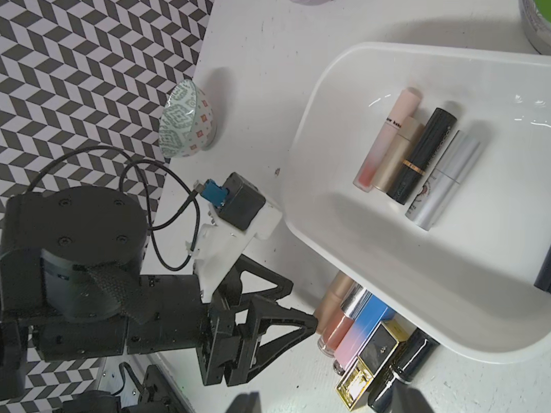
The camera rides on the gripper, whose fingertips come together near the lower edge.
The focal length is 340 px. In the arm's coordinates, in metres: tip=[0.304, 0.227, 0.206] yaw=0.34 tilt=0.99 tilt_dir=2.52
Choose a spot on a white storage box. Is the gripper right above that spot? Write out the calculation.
White storage box: at (425, 52)
Spot straight below the gripper: (471, 362)
Error right in the image ≈ -0.006 m
Error up in the image ≈ 0.194 m
Image right, in the arm's axes = (cos(yaw), sin(yaw)) = (cos(0.34), sin(0.34)) = (0.943, 0.333)
Image up, in the arm's axes = (-sin(yaw), cos(yaw)) = (-0.333, 0.943)
Move = error right × image right + error up × image up = -0.006 × (0.943, 0.333) + 0.194 × (-0.333, 0.943) = (-0.070, 0.181) m
New position = tip + move = (0.304, 0.227) + (-0.070, 0.181) = (0.234, 0.408) m
Length of the move = √((-0.070)² + 0.181²) = 0.194 m
Lined up (within 0.02 m)? 0.194 ≥ 0.02, so no
